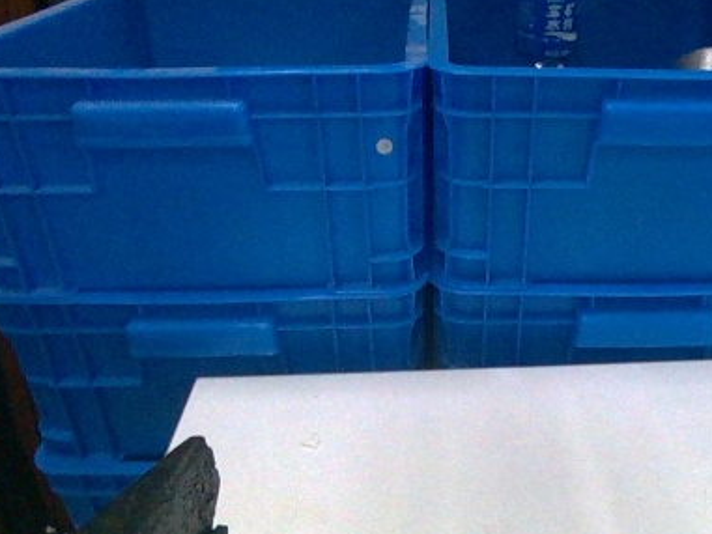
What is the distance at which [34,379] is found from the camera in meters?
0.603

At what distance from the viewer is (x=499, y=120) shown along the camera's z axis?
0.477m

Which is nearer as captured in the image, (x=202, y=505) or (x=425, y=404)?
(x=202, y=505)

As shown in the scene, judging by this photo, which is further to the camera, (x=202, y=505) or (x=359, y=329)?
(x=359, y=329)

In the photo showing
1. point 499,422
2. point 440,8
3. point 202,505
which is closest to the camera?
point 202,505

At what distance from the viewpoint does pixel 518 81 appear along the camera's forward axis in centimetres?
46.2

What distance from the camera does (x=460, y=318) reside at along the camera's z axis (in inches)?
21.83

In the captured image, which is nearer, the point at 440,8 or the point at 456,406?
the point at 456,406

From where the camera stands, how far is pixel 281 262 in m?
0.533

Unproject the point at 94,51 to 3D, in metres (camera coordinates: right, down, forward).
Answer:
(-0.233, -0.195, 0.733)

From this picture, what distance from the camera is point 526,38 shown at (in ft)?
2.532

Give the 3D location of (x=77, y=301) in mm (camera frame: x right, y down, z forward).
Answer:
(-188, 25, 552)

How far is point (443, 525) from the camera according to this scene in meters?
0.418

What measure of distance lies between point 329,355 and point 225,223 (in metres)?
0.125

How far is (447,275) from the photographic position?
54.0 cm

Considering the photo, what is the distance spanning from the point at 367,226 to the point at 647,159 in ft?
0.625

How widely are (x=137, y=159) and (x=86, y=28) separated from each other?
0.281 metres

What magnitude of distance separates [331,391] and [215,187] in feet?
0.517

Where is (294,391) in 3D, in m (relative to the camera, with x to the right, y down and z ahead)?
(-0.042, 0.087, 0.537)

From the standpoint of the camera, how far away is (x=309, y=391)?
53.6cm

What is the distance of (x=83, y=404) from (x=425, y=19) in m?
0.396

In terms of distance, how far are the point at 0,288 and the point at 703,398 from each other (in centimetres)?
48.9

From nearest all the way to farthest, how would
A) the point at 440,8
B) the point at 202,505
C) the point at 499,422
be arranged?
1. the point at 202,505
2. the point at 499,422
3. the point at 440,8
